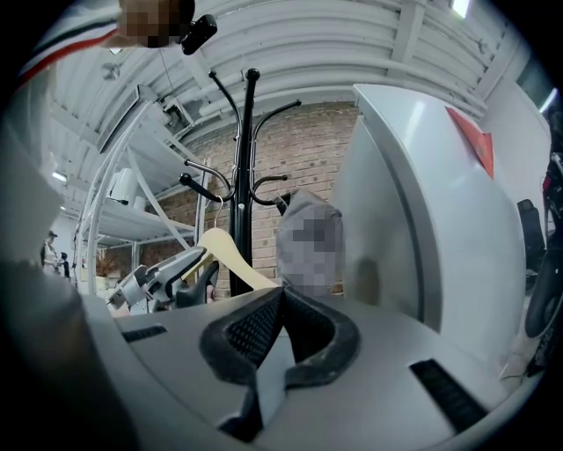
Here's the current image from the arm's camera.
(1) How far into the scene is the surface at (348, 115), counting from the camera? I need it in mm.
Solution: 896 mm.
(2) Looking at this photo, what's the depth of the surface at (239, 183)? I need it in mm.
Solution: 279 mm.
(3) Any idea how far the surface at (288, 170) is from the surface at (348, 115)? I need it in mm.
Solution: 788 mm.
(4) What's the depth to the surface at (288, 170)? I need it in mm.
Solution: 864 mm.
